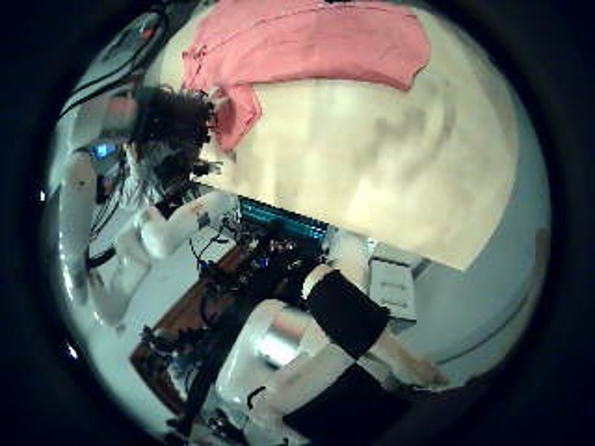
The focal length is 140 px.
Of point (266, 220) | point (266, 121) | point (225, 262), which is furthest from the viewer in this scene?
point (225, 262)

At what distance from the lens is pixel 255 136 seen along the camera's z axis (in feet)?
0.930

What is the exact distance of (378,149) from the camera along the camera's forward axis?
0.655 feet

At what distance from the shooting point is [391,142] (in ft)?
0.600

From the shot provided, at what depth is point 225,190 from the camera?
1.485 ft

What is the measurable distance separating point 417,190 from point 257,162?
0.344 metres

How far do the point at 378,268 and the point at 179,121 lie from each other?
54.34 inches

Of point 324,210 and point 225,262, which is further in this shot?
point 225,262

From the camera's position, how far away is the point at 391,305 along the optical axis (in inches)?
29.34

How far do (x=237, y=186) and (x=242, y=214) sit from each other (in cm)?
15.9

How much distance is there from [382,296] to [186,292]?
6.162 ft

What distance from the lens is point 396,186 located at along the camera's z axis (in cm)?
21.5

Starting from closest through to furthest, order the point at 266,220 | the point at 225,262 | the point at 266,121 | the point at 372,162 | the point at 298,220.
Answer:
the point at 372,162 → the point at 266,121 → the point at 298,220 → the point at 266,220 → the point at 225,262

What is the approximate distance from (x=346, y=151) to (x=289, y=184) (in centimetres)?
14.5

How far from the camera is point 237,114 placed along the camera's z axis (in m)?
0.260

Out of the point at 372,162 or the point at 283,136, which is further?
the point at 283,136

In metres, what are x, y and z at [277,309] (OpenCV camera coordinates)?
(-0.022, 0.136, 0.189)

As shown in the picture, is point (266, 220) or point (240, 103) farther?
point (266, 220)

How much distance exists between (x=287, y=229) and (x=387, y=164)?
0.346 m

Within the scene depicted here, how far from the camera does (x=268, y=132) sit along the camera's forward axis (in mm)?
267

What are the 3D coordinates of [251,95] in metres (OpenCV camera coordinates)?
(-0.087, -0.261, 0.228)

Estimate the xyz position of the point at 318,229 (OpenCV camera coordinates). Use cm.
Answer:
(7.6, 3.0, 40.9)

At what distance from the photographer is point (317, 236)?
1.398 ft
